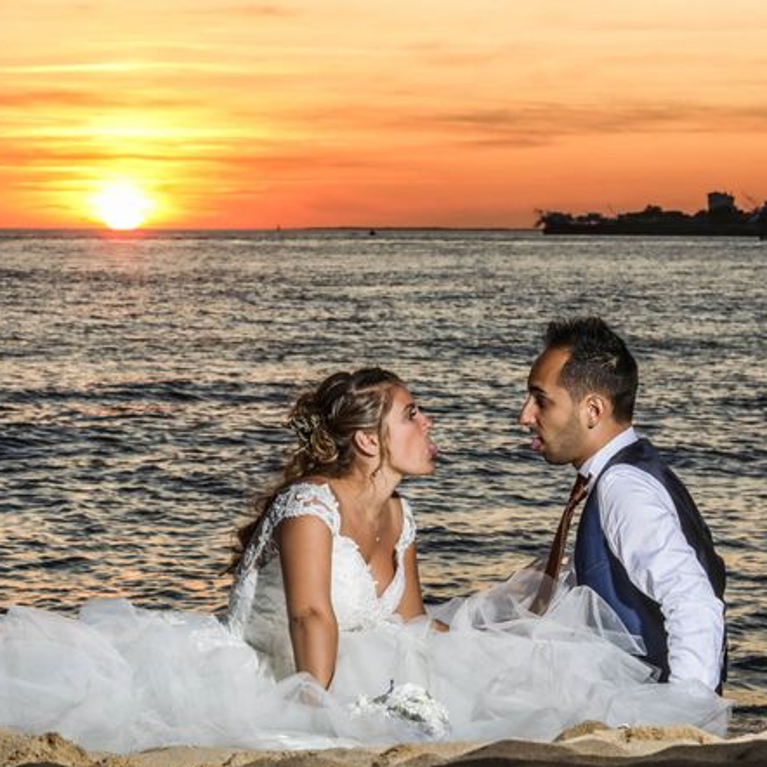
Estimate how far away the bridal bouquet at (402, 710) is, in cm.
583.2
